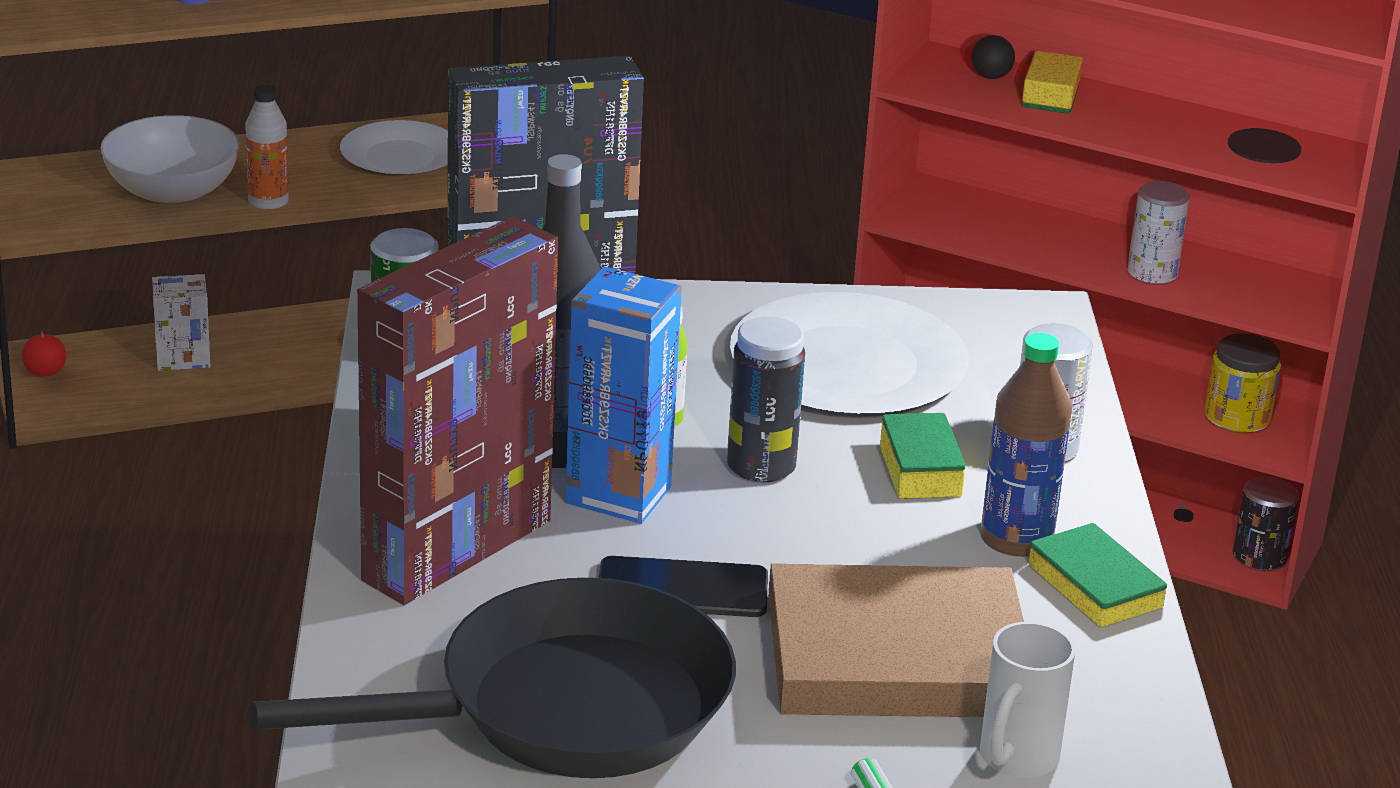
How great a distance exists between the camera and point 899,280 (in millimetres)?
4046

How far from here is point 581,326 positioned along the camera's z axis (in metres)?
2.54

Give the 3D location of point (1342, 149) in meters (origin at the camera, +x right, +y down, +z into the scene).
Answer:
(0.816, -0.311, 3.654)

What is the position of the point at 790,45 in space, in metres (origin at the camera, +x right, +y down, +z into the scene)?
(0.167, -0.641, 5.294)

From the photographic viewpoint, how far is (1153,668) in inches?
97.25

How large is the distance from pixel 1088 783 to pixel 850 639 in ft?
0.77

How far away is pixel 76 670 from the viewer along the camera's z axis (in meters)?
3.58

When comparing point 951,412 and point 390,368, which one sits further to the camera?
point 951,412

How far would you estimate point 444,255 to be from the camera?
2.42 m

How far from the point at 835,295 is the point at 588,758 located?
32.84 inches

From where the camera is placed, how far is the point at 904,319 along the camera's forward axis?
294.4 centimetres

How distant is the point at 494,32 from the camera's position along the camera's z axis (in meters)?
4.24

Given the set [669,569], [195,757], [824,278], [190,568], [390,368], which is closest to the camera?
[390,368]

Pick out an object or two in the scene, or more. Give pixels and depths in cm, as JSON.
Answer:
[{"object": "pan", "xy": [562, 678], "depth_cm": 241.0}, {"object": "box", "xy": [887, 637], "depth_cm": 242.9}]

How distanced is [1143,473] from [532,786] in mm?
1919

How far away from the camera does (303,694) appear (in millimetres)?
2380

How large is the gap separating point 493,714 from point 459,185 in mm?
625

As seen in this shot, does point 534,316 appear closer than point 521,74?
Yes
